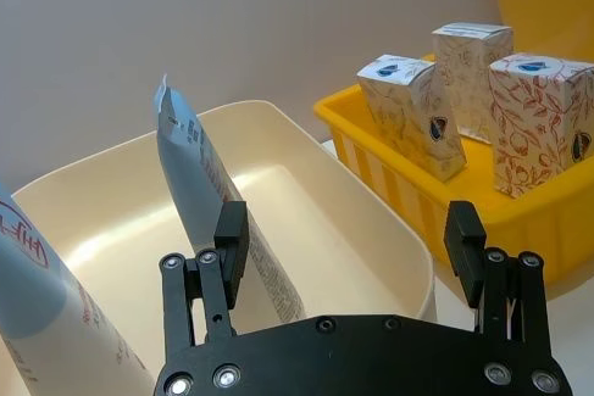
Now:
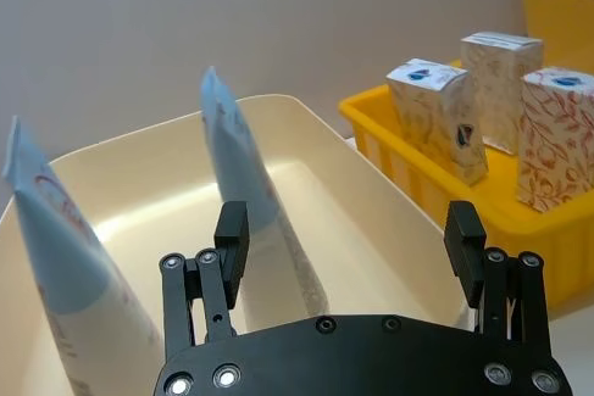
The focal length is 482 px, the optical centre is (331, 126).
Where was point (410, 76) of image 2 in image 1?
[379, 72]
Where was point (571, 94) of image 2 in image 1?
[536, 79]
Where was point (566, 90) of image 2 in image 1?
[531, 75]
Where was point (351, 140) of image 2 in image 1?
[329, 143]
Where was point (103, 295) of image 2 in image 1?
[59, 316]
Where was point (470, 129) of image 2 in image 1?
[443, 122]
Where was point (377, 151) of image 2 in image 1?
[353, 152]
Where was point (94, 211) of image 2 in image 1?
[76, 231]
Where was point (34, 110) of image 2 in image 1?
[7, 134]
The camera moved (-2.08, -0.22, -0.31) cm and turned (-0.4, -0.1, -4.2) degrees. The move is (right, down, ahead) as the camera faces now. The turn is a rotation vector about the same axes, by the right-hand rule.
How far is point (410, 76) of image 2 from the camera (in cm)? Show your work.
Same point in image 1: (379, 72)
Lens distortion: small
Corrected for the turn = (379, 72) rotated by (0.4, 0.1, 4.2) degrees = (384, 72)
Disparity in x = 384 - 410 = -26 px
Pixels from centre = 384 - 331 = 53 px
Depth = (focal length × move right - pixels from centre × move ahead) / disparity = (482 × (-2.08) - 53 × (-0.31)) / (-26) = (-1002.56 - (-16.43)) / (-26) = -986.13 / (-26) = 37.9 cm
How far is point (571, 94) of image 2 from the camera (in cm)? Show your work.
Same point in image 1: (536, 79)
Lens distortion: small
Corrected for the turn = (536, 79) rotated by (0.4, 0.1, 4.2) degrees = (540, 91)
Disparity in x = 540 - 571 = -31 px
Pixels from centre = 540 - 331 = 209 px
Depth = (focal length × move right - pixels from centre × move ahead) / disparity = (482 × (-2.08) - 209 × (-0.31)) / (-31) = (-1002.56 - (-64.79)) / (-31) = -937.77 / (-31) = 30.3 cm
